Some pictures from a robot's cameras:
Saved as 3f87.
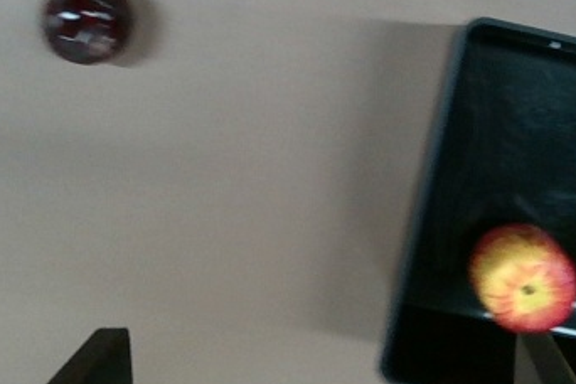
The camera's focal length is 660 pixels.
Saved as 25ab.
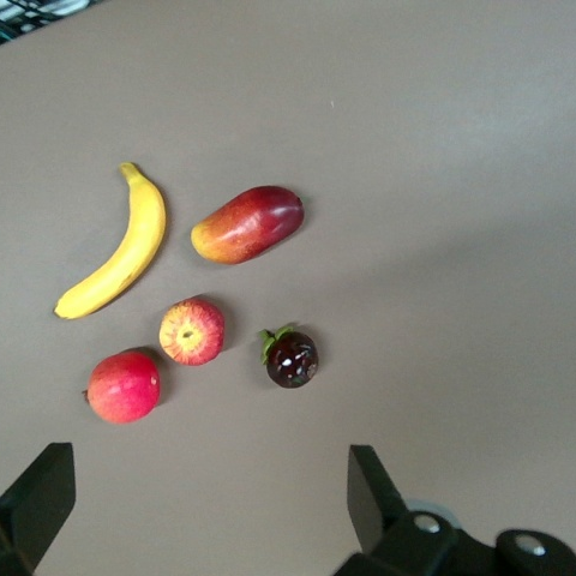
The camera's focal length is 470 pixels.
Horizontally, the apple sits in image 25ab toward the left.
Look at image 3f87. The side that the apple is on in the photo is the right.
